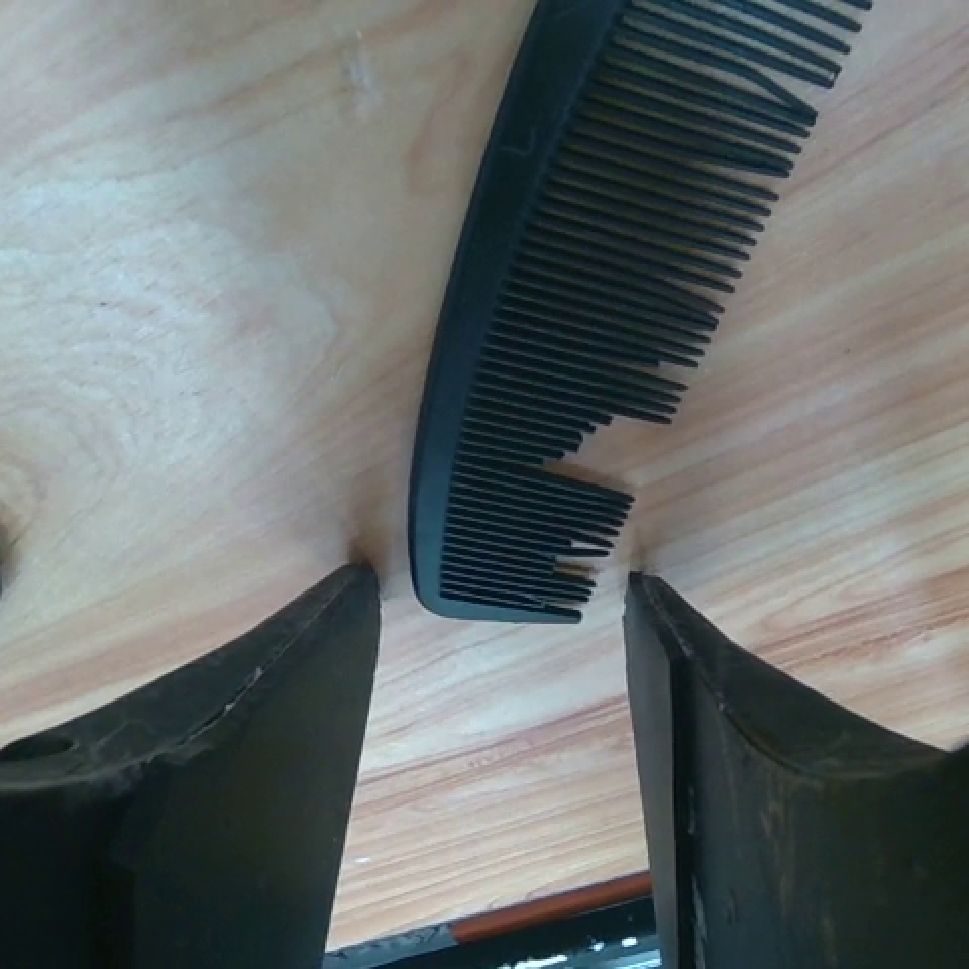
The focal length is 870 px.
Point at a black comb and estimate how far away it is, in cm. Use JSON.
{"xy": [651, 126], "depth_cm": 10.1}
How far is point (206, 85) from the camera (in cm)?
9.8
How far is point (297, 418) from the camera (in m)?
0.13
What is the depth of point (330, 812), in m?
0.12
